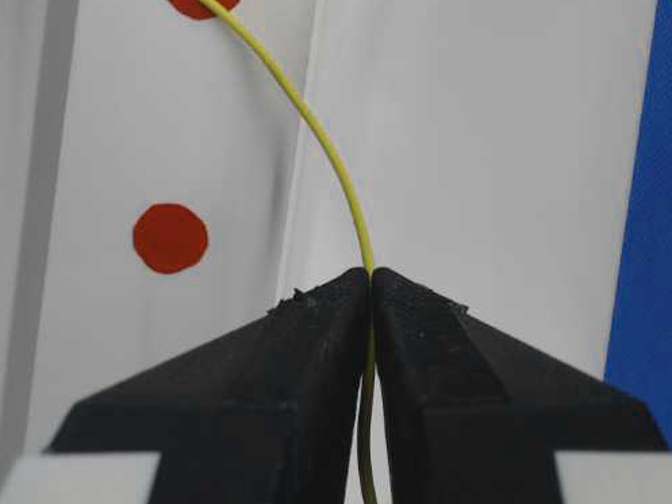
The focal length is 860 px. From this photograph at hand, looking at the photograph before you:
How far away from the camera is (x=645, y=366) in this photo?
8.80 inches

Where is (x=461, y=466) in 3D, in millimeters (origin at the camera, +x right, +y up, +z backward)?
(10, -18, -70)

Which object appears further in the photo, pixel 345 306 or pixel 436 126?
pixel 436 126

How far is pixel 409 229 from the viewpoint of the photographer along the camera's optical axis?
220mm

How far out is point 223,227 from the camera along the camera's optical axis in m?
0.193

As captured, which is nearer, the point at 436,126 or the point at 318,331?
the point at 318,331

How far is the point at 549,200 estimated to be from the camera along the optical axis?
0.219 meters

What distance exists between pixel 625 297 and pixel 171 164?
0.394 feet

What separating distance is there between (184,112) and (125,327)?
51 mm

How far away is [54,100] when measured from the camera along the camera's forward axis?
0.211 meters

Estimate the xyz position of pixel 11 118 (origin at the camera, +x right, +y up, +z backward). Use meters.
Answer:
(-0.079, 0.033, -0.213)

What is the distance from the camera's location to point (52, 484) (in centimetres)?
6.8

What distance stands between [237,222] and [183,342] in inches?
1.20

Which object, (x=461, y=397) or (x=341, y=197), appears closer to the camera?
(x=461, y=397)

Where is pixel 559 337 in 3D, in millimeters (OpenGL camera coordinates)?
(58, -22, -223)

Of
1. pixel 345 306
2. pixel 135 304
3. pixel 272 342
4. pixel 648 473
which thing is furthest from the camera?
pixel 135 304

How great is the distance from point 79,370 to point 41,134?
5.9 centimetres

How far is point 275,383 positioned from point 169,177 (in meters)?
0.116

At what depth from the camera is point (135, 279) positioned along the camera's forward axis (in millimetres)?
195

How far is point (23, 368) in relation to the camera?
217 millimetres

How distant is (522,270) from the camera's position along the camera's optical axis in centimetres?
22.1

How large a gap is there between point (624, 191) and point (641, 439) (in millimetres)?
158

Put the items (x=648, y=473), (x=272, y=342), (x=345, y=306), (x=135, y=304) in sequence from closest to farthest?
(x=648, y=473) → (x=272, y=342) → (x=345, y=306) → (x=135, y=304)
